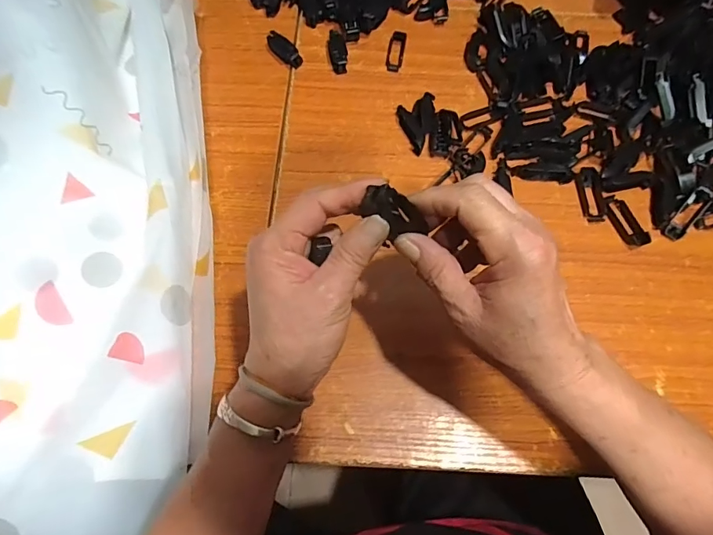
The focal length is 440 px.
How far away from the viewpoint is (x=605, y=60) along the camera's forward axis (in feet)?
1.551

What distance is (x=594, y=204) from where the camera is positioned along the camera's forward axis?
420mm

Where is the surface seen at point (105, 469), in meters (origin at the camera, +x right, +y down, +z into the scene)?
(-0.182, 0.147, 0.318)

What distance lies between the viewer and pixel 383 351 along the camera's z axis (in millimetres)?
367

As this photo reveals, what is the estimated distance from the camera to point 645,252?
1.322 ft

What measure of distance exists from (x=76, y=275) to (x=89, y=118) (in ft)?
0.452

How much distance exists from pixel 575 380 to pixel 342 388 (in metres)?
0.177

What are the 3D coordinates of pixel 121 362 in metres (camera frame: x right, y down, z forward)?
(-0.177, 0.072, 0.331)

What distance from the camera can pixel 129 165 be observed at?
0.405 meters

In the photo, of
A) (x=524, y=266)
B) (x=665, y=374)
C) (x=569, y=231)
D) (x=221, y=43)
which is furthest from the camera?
(x=221, y=43)

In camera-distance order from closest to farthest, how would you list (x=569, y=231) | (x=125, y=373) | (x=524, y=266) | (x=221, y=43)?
(x=524, y=266), (x=125, y=373), (x=569, y=231), (x=221, y=43)

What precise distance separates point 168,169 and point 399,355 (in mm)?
259

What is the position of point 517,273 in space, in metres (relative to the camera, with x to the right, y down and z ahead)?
(0.084, 0.003, 0.229)

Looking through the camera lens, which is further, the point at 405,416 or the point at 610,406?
the point at 405,416

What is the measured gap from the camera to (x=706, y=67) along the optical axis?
45.3cm

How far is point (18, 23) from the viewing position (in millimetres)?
359

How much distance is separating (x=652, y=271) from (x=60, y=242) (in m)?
0.517

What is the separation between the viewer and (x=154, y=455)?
1.054 feet

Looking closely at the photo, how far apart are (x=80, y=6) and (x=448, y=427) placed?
0.506 m

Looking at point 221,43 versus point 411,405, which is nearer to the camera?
point 411,405

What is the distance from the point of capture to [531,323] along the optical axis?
232mm

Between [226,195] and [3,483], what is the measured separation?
27.8 centimetres

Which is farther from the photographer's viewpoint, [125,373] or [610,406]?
[125,373]
